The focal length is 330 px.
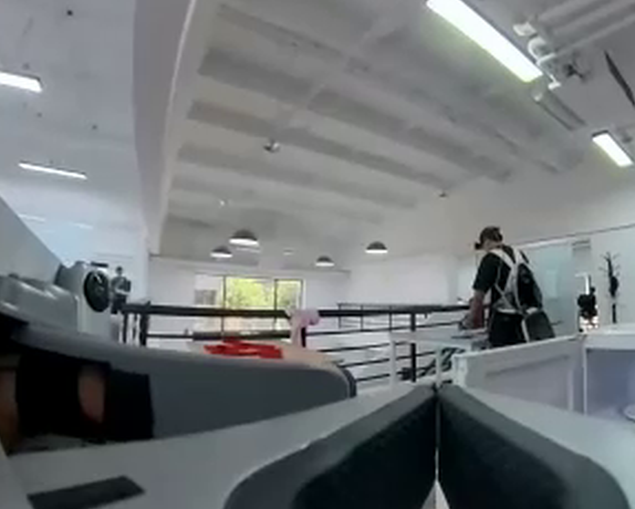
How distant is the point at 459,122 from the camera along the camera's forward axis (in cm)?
356.2

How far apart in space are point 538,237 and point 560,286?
879 millimetres

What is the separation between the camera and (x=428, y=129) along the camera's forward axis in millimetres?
4141

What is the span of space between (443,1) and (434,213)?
4311mm

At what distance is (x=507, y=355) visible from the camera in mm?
571

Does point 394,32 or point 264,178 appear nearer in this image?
point 394,32

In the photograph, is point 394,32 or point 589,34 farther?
point 394,32

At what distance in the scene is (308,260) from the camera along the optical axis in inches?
238.62

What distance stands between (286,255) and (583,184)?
5205 millimetres

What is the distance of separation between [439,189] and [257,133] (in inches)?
120.41

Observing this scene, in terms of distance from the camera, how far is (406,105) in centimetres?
362.8

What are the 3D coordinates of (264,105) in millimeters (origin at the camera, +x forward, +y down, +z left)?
(3948, -1767, 711)

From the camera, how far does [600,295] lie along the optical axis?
12.235 ft

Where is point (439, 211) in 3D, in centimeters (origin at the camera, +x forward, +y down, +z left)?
(555.2, -75.5, -210.5)

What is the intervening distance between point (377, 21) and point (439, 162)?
2.865 metres

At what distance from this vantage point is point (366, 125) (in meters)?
3.970

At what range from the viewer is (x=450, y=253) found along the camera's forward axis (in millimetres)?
5153

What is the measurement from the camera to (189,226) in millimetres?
6412

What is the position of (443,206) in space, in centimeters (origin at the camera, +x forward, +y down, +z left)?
(553.5, -83.6, -218.6)

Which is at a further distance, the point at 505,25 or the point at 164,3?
the point at 505,25

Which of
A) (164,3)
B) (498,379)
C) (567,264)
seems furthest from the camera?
(567,264)

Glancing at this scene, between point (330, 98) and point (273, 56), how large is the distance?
0.894 meters

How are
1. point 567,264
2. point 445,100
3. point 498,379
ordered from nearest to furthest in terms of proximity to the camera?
point 498,379 < point 445,100 < point 567,264
